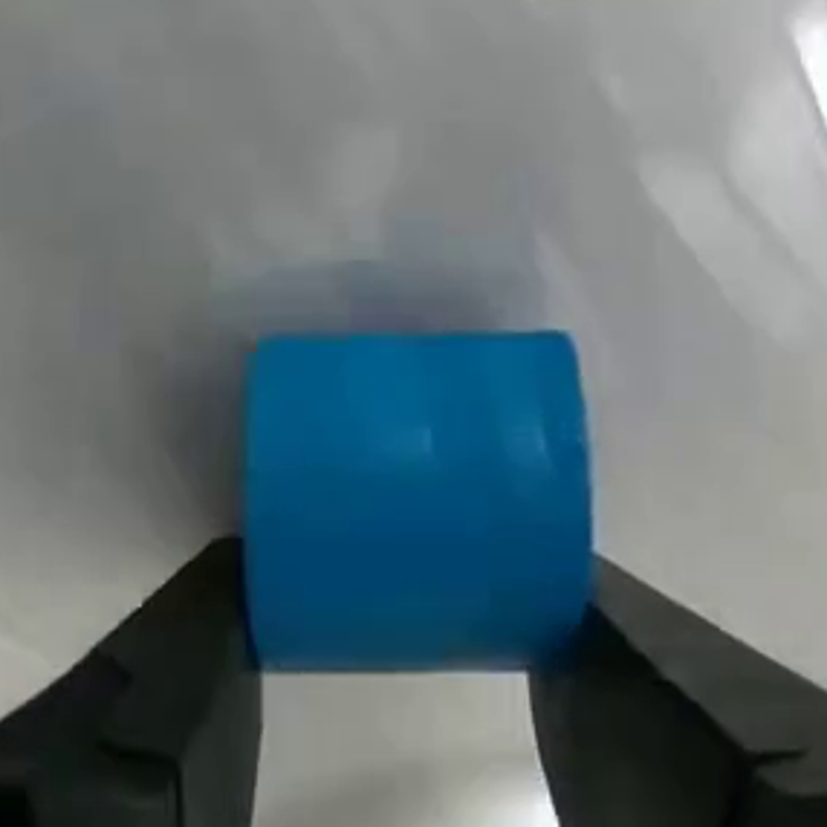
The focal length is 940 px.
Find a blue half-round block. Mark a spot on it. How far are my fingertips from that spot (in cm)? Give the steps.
Where the fingertips would meet: pixel (386, 571), depth ≈ 10.9 cm
Blue half-round block: pixel (414, 527), depth ≈ 7.9 cm
Ahead = object depth - fingertip depth = 7.9 - 10.9 = -3.0 cm
Right of the fingertips ≈ -0.1 cm
Down from the fingertips ≈ -0.9 cm
Straight-line distance = √(ahead² + right² + down²) = √((-3.0)² + (-0.1)² + (-0.9)²) = 3.1 cm
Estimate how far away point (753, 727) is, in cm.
6.1
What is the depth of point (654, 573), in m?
0.127
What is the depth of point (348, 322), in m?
0.098
